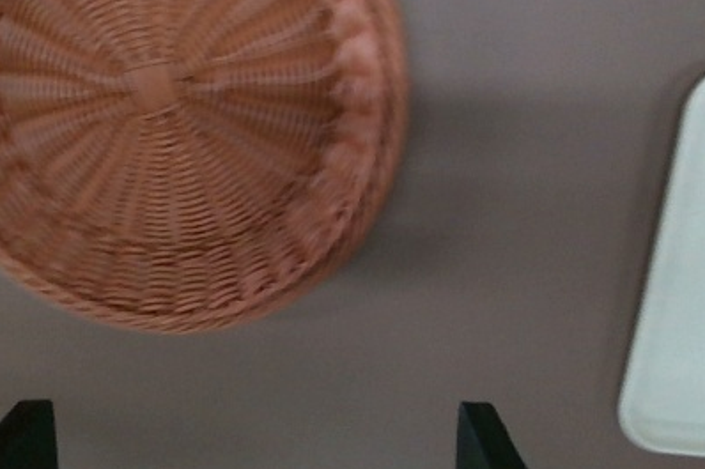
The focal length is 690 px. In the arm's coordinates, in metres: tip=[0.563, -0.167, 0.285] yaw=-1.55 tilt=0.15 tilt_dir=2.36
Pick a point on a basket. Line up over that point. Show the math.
Basket: at (149, 68)
Spot straight below the gripper: (336, 166)
Gap right in the image ≈ -0.114 m
Gap up in the image ≈ 0.056 m
Image right, in the arm's axes = (cos(yaw), sin(yaw)) = (cos(-1.55), sin(-1.55)) = (0.021, -1.000)
Image up, in the arm's axes = (-sin(yaw), cos(yaw)) = (1.000, 0.021)
Move = gap right × image right + gap up × image up = -0.114 × (0.021, -1.000) + 0.056 × (1.000, 0.021) = (0.054, 0.115) m
New position = tip + move = (0.563, -0.167) + (0.054, 0.115) = (0.617, -0.052) m
Length of the move = √(0.054² + 0.115²) = 0.127 m
Already lined up (within 0.02 m)? 0.127 ≥ 0.02, so no
